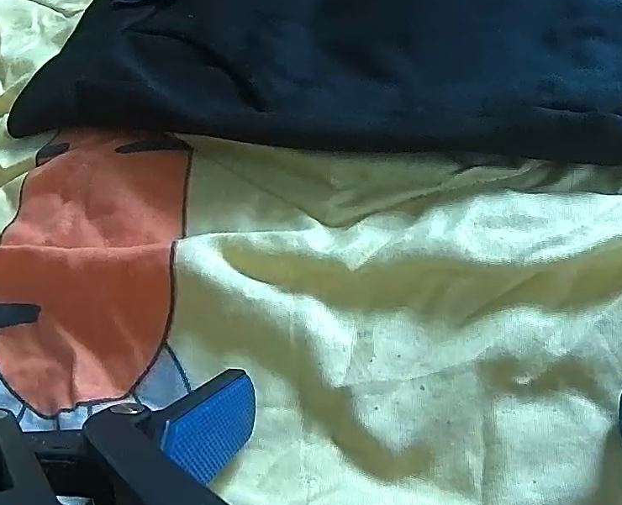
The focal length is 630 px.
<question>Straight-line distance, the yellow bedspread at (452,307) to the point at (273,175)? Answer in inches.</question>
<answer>~3.2 inches.</answer>
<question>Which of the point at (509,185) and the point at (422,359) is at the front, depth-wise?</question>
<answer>The point at (422,359).</answer>
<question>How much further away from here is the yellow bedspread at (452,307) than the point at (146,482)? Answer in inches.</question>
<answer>~3.7 inches.</answer>
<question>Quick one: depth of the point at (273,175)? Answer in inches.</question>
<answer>~8.7 inches.</answer>
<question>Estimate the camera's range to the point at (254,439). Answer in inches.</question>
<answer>~6.7 inches.</answer>
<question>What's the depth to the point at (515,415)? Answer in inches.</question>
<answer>~6.1 inches.</answer>
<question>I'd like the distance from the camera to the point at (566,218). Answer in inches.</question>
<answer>~7.1 inches.</answer>
